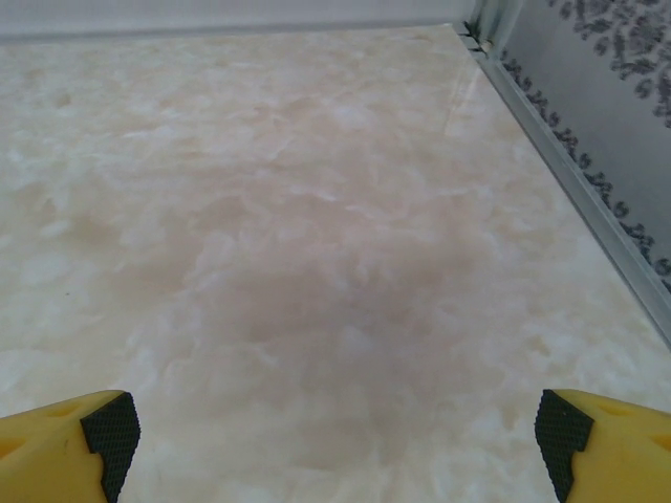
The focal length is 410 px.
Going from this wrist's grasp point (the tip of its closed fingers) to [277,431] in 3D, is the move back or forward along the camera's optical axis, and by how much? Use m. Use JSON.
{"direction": "forward", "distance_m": 0.112}

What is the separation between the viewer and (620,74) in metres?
0.336

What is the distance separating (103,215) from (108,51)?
0.627 feet

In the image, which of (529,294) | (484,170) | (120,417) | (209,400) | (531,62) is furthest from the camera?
(531,62)

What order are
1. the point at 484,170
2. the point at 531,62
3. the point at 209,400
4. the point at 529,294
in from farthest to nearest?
1. the point at 531,62
2. the point at 484,170
3. the point at 529,294
4. the point at 209,400

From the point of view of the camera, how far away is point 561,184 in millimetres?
325

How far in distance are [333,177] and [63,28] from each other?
0.309 metres

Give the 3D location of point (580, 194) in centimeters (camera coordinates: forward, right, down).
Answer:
(33.0, 19.7, -5.0)

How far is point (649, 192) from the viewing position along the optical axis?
12.65 inches

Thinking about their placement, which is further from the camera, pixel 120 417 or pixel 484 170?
pixel 484 170

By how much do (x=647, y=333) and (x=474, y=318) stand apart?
0.110 metres

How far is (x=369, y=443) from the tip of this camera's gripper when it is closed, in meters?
0.128

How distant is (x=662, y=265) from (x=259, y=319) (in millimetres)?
304

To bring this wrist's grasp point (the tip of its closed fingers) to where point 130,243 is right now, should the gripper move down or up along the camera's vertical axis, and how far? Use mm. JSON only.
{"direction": "up", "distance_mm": 43}

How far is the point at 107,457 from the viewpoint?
0.272 ft

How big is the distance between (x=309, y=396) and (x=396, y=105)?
0.841ft

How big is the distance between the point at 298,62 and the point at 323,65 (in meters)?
0.023

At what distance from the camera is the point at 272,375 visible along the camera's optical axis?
22.1cm

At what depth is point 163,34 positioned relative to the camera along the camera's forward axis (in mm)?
395

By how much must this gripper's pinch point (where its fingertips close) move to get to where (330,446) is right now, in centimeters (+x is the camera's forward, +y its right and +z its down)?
(11.0, -0.3, 5.9)

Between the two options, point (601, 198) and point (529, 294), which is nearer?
point (529, 294)

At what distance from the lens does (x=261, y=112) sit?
1.103ft

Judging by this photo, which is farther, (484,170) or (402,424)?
(484,170)

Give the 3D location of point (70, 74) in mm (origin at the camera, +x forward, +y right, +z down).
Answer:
(344, -224, -153)

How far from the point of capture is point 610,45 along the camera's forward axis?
0.341 m

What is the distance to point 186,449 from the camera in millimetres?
198

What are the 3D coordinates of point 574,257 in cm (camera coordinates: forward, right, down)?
(28.1, 16.3, 0.1)
